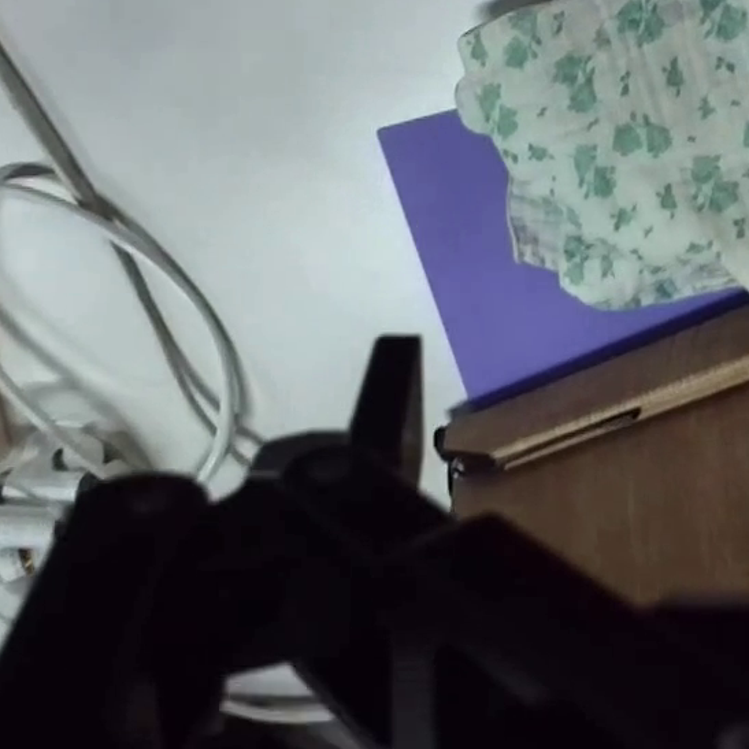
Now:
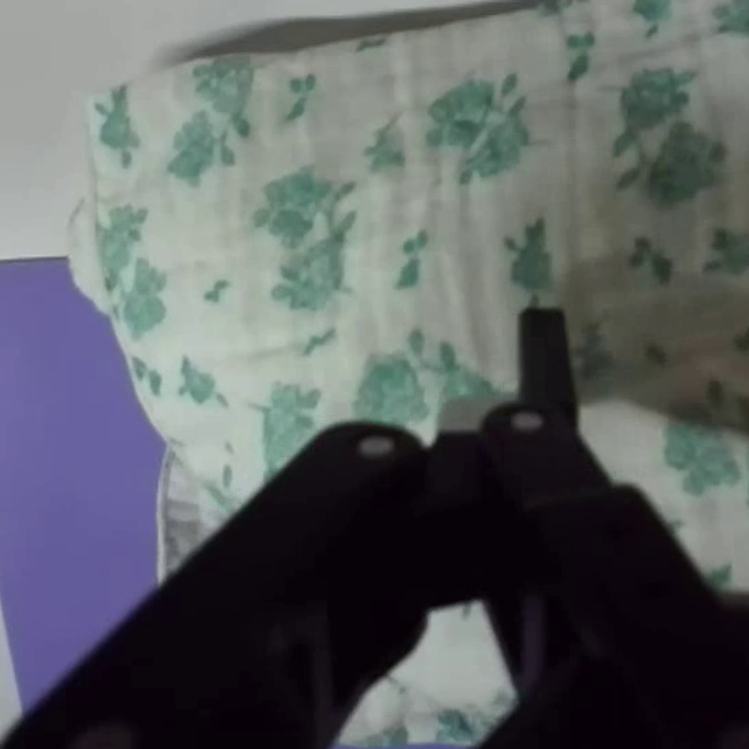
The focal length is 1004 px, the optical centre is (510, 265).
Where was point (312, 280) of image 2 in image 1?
[583, 99]
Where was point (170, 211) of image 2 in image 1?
[511, 82]
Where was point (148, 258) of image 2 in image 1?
[505, 104]
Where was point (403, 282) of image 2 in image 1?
[623, 93]
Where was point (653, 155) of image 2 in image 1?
[717, 21]
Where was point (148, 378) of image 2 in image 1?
[510, 156]
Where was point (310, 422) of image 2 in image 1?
[596, 157]
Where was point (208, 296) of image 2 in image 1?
[539, 115]
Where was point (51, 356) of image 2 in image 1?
[440, 162]
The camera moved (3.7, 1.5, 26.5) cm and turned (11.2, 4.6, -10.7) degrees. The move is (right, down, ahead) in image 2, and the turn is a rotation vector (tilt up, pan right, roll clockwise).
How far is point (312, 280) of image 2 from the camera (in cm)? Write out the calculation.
Same point in image 1: (583, 99)
Lens distortion: small
Corrected for the turn = (583, 99) rotated by (-11.2, -4.6, 10.7) degrees = (513, 305)
Disparity in x = 513 − 312 = 201 px
Pixels from centre = 513 − 510 = 3 px
Depth = (focal length × move right − pixels from centre × move ahead) ÷ disparity = (1004 × 3.7 − 3 × 26.5) ÷ 201 = (3714.8 − 79.5) ÷ 201 = 3635.3 ÷ 201 = 18.1 cm
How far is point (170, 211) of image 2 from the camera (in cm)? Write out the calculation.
Same point in image 1: (511, 82)
Lens distortion: small
Corrected for the turn = (511, 82) rotated by (-11.2, -4.6, 10.7) degrees = (446, 275)
Disparity in x = 446 − 170 = 276 px
Pixels from centre = 446 − 510 = -64 px
Depth = (focal length × move right − pixels from centre × move ahead) ÷ disparity = (1004 × 3.7 − (-64) × 26.5) ÷ 276 = (3714.8 − (-1696)) ÷ 276 = 5410.8 ÷ 276 = 19.6 cm
